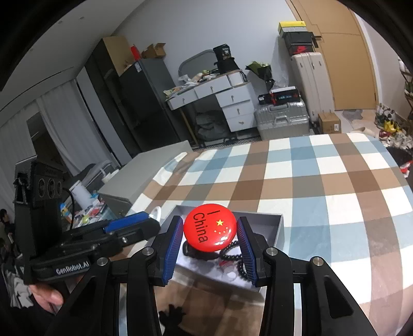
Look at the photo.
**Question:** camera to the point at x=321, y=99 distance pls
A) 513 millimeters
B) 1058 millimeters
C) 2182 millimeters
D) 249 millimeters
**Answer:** B

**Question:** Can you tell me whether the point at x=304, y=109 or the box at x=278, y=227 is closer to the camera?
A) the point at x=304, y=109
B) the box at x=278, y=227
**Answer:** B

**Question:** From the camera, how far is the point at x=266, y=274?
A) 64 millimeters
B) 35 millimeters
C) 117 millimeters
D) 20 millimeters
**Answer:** A

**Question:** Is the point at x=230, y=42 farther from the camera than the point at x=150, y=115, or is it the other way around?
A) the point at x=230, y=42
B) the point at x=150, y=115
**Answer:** B

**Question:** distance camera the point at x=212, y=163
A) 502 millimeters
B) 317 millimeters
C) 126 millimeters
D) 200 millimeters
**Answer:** A

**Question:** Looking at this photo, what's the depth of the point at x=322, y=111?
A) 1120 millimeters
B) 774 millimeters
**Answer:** A

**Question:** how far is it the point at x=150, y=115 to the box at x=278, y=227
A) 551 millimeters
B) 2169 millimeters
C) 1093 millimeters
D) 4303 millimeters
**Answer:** B

